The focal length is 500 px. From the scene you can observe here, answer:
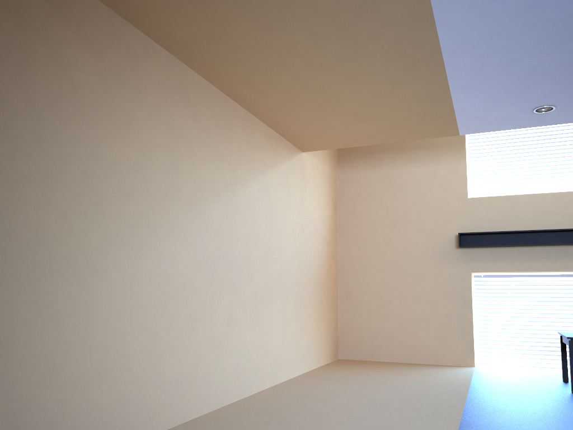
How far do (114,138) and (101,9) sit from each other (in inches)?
34.5

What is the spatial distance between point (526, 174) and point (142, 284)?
639 cm

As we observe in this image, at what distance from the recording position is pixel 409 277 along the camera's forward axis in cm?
784

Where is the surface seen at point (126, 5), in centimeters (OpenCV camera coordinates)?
(-111, -154, 344)

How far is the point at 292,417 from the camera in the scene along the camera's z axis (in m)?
4.27

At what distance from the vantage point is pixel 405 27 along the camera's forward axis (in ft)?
12.1

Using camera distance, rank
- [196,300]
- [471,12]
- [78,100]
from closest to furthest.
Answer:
1. [78,100]
2. [471,12]
3. [196,300]

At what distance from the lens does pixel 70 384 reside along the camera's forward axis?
301 cm

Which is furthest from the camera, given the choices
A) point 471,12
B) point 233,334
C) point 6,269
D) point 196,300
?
point 233,334

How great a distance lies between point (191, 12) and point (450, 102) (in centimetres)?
287

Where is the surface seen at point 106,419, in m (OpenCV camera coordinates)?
(-1.19, 1.26, 3.28)

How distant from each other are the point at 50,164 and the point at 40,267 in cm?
61

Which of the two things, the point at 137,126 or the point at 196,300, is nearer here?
the point at 137,126

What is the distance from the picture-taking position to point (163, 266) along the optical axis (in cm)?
392

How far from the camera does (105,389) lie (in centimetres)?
328

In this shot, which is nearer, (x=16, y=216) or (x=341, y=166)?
(x=16, y=216)

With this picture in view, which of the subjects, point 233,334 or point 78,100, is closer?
point 78,100

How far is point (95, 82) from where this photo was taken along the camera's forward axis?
3.32 m

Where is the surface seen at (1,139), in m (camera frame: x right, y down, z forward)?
(-1.53, -0.48, 2.66)

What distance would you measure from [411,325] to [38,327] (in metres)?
6.03

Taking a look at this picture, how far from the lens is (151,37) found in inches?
152

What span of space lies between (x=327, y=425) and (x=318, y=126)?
3.38 meters

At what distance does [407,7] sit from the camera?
3436mm
